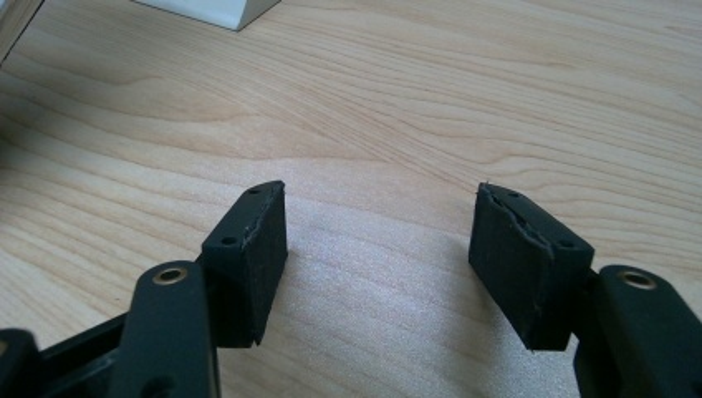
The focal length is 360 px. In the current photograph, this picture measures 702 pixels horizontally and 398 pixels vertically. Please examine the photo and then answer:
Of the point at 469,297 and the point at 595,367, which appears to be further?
the point at 469,297

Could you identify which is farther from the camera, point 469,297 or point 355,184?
point 355,184

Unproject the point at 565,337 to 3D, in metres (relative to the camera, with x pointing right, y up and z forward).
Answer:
(0.042, -0.027, 0.070)

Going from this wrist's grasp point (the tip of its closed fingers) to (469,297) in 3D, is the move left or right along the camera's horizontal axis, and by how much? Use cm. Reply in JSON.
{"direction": "right", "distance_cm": 2.4}

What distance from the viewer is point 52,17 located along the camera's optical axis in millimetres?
185

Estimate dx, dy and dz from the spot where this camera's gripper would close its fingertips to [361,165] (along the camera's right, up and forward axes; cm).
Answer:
(-0.5, 1.8, 1.5)

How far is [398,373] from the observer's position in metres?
0.088

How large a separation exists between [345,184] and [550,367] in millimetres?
77

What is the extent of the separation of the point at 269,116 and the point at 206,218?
4.9 cm

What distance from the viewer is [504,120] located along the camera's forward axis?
0.143 metres

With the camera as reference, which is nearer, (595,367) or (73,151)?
(595,367)

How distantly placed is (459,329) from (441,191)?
0.045 meters

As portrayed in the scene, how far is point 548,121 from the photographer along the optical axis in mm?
142

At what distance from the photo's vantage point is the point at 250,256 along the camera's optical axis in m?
0.067

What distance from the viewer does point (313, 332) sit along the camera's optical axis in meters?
0.094

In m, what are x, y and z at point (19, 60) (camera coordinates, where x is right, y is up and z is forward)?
(-0.151, 0.063, 0.163)

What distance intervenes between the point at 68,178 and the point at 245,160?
0.060m

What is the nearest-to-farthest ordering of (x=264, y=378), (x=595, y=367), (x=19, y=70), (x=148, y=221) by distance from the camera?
(x=595, y=367) < (x=264, y=378) < (x=148, y=221) < (x=19, y=70)

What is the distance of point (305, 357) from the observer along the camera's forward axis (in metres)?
0.090

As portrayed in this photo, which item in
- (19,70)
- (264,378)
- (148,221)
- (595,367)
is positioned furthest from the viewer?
(19,70)

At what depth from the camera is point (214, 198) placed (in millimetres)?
119

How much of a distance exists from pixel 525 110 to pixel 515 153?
2.7 cm

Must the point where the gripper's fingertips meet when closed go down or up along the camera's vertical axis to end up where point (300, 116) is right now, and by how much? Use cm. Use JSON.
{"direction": "up", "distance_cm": 3.9}

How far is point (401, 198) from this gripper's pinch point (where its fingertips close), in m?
0.013

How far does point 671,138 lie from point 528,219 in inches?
4.36

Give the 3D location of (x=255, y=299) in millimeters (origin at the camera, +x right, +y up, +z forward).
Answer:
(-18, -19, 69)

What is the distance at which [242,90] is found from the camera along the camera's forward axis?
152 mm
